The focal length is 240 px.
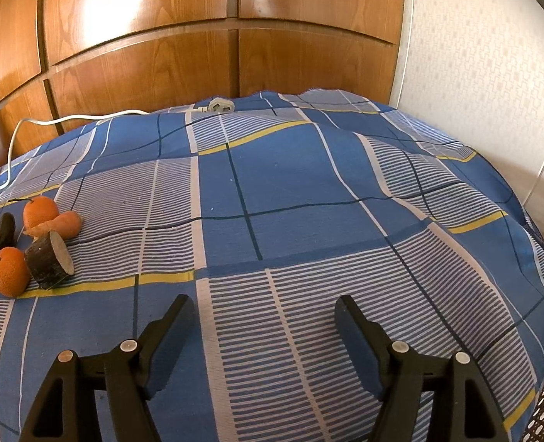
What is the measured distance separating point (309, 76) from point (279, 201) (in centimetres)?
38.6

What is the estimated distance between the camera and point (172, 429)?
6.6 cm

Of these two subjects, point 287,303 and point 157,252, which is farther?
point 157,252

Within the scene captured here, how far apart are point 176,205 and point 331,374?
6.26 inches

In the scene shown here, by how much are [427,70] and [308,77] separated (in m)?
0.279

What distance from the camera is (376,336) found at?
7.4 cm

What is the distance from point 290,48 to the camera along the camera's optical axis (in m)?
0.379

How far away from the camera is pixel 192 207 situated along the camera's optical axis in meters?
0.178

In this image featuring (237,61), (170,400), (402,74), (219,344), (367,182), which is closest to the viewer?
(170,400)

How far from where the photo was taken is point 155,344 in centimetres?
6.7

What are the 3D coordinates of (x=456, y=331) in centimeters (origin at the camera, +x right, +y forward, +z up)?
(11.2, 9.9, -6.4)

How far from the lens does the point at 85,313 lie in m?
0.103

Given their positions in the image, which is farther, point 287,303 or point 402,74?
point 402,74

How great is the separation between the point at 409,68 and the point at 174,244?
612 mm

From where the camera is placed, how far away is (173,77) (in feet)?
1.178

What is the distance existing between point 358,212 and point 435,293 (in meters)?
0.088

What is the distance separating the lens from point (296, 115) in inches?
13.35

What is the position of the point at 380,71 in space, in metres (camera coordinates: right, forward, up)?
(0.263, 0.447, 0.365)

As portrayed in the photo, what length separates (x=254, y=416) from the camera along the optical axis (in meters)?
0.075

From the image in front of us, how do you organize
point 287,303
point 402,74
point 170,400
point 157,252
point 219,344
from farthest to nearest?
point 402,74 → point 157,252 → point 287,303 → point 219,344 → point 170,400

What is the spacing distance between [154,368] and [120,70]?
48.1 centimetres

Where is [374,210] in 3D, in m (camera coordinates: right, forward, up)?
(0.085, 0.185, 0.009)

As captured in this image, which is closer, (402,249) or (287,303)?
(287,303)
